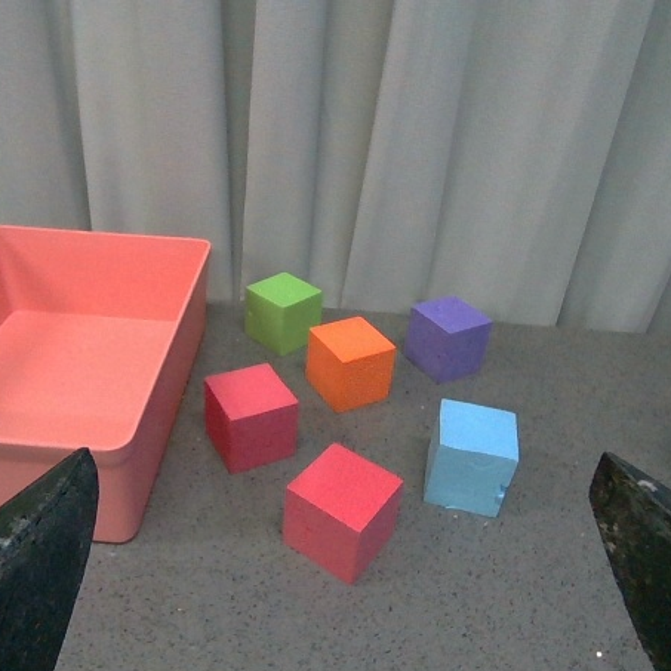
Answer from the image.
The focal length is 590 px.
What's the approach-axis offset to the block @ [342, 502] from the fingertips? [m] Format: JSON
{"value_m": 0.215}
